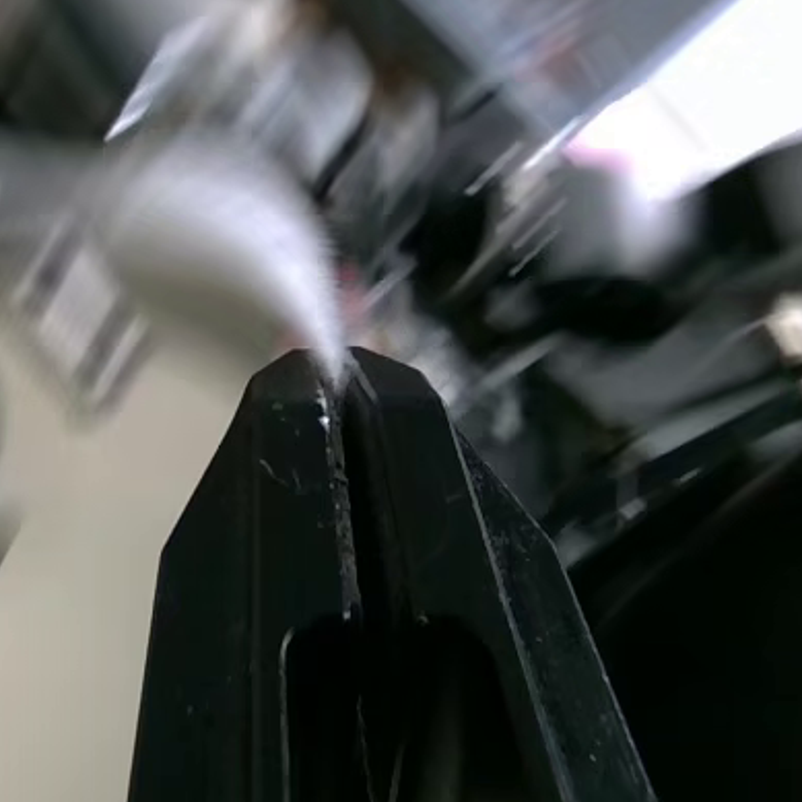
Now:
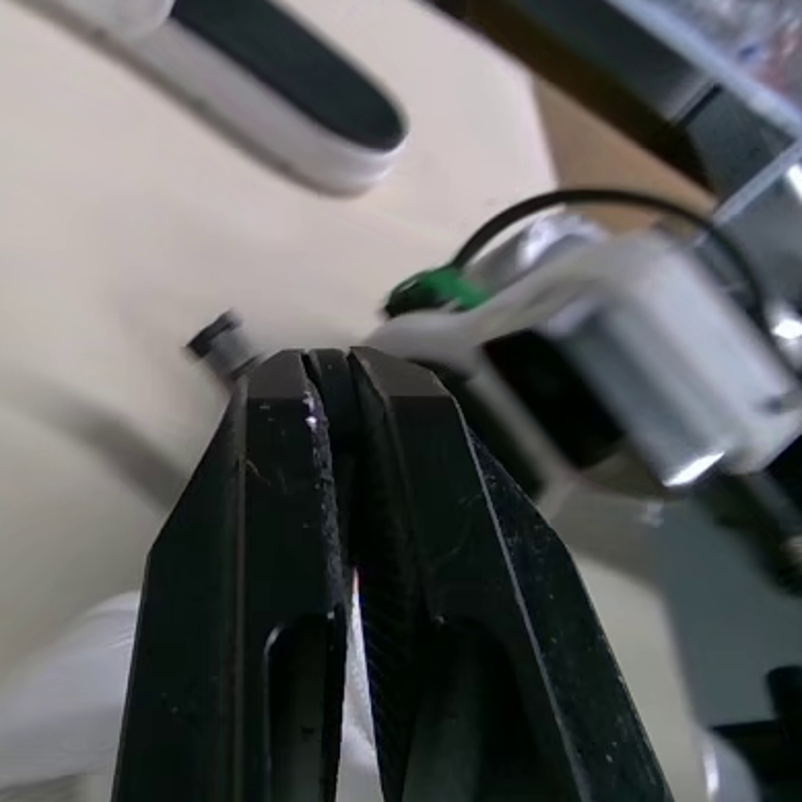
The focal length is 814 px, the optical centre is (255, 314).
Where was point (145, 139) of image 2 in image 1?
out of view
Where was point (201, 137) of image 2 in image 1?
out of view
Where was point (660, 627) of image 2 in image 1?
hidden
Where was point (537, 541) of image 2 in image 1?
on the gripper
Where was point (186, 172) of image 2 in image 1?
out of view
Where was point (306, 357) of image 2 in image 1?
on the gripper
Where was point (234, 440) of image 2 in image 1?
on the gripper
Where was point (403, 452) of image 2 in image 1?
on the gripper
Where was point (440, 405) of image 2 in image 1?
on the gripper
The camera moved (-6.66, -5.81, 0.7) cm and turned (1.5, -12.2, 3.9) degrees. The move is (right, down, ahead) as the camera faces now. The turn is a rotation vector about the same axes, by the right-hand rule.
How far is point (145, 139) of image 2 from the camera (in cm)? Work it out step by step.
Match in image 1: out of view, so can't triangulate
Depth ≈ 31.4 cm
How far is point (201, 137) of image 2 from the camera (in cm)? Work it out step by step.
Match in image 1: out of view, so can't triangulate
Depth ≈ 33.5 cm
